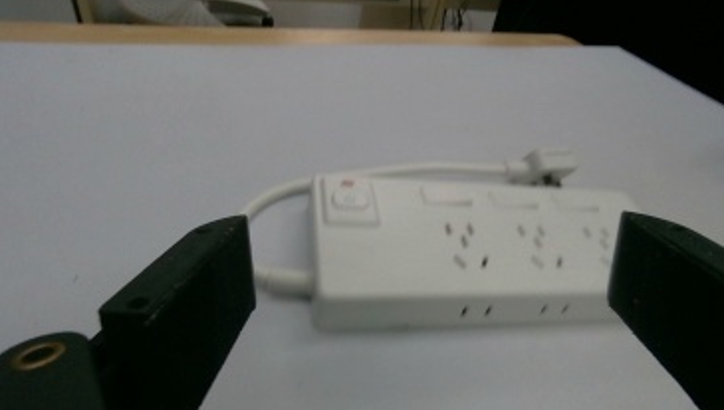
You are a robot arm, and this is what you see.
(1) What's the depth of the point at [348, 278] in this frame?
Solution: 7.7 inches
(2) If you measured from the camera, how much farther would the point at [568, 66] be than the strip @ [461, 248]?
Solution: 12.6 inches
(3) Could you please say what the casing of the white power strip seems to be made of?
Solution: It seems to be made of plastic.
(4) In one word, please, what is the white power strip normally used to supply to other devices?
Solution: Electricity
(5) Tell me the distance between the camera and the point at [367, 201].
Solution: 9.2 inches
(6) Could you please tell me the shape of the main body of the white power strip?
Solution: A long rectangular box
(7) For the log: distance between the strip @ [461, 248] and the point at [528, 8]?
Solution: 57.2 inches
